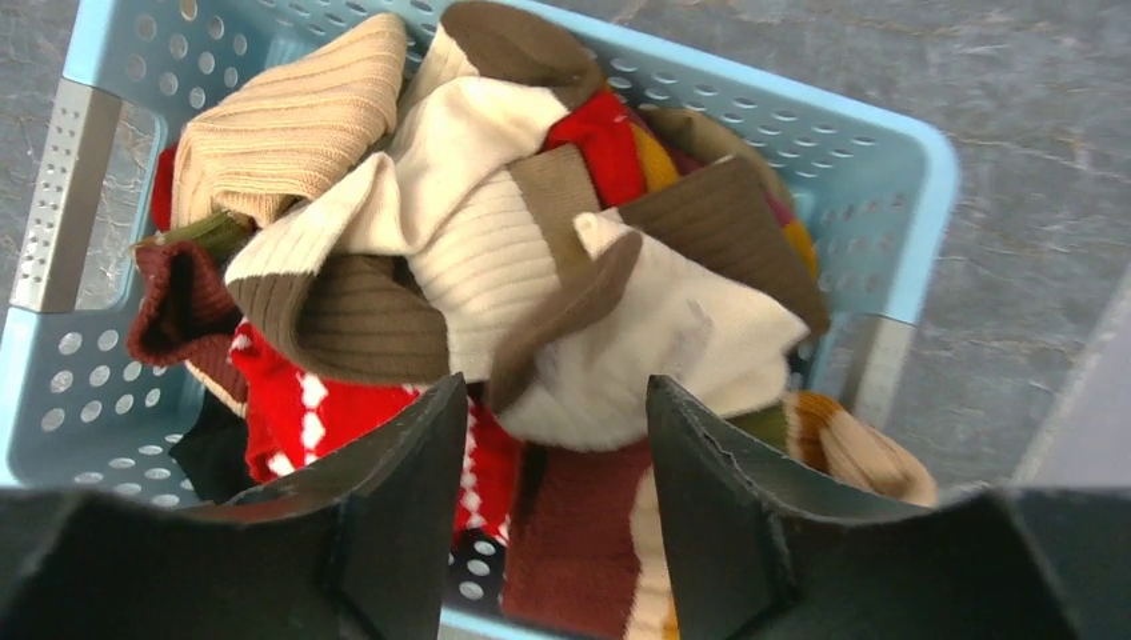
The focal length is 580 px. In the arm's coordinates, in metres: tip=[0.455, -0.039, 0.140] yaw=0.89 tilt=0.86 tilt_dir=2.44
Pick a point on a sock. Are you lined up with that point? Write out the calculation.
Sock: at (272, 146)
Spot straight below the gripper: (556, 384)
Gap right in the image: about -0.093 m
Gap up in the image: about 0.074 m
Image right, in the arm's axes = (cos(yaw), sin(yaw)) = (cos(0.89), sin(0.89)) = (0.629, 0.777)
Image up, in the arm's axes = (-sin(yaw), cos(yaw)) = (-0.777, 0.629)
Move = gap right * image right + gap up * image up = -0.093 * (0.629, 0.777) + 0.074 * (-0.777, 0.629) = (-0.116, -0.026) m
Goal = tip + move = (0.455, -0.039) + (-0.116, -0.026) = (0.339, -0.065) m
Distance to move = sqrt((-0.116)^2 + (-0.026)^2) = 0.119 m
Lined up (within 0.02 m)? 0.119 >= 0.02, so no
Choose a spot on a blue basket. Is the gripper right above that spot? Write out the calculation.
Blue basket: at (163, 54)
Spot straight below the gripper: (556, 384)
Gap right in the image: about -0.145 m
Gap up in the image: about 0.114 m
Image right, in the arm's axes = (cos(yaw), sin(yaw)) = (cos(0.89), sin(0.89)) = (0.629, 0.777)
Image up, in the arm's axes = (-sin(yaw), cos(yaw)) = (-0.777, 0.629)
Move = gap right * image right + gap up * image up = -0.145 * (0.629, 0.777) + 0.114 * (-0.777, 0.629) = (-0.180, -0.041) m
Goal = tip + move = (0.455, -0.039) + (-0.180, -0.041) = (0.275, -0.080) m
Distance to move = sqrt((-0.180)^2 + (-0.041)^2) = 0.185 m
Lined up (within 0.02 m)? 0.185 >= 0.02, so no
